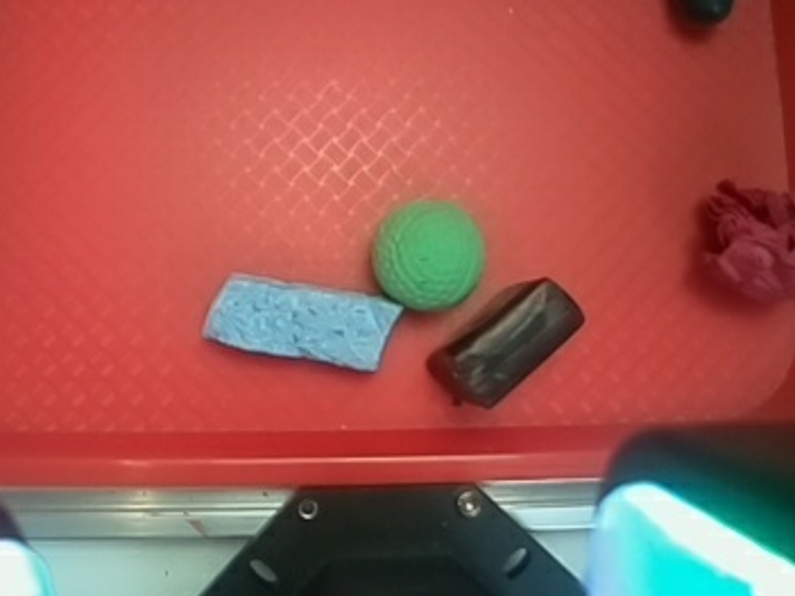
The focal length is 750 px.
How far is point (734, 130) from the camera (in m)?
0.30
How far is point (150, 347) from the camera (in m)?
0.29
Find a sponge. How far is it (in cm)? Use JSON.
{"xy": [300, 322], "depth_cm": 27.5}
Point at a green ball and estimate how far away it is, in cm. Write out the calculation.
Position in the image: (429, 254)
Opposite edges: (372, 256), (485, 256)
Size in the image = 485 - 372 = 113 px
Physical size ~ 4.1 cm
Distance = focal length * physical size / size in the image = 750 * 4.1 / 113 = 27.2 cm
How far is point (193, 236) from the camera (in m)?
0.29
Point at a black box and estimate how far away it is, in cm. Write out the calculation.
Position in the image: (506, 341)
Opposite edges: (483, 315), (533, 371)
Size in the image = sqrt((533 - 483)**2 + (371 - 315)**2) = 75 px
Physical size ~ 2.5 cm
Distance = focal length * physical size / size in the image = 750 * 2.5 / 75 = 25.0 cm
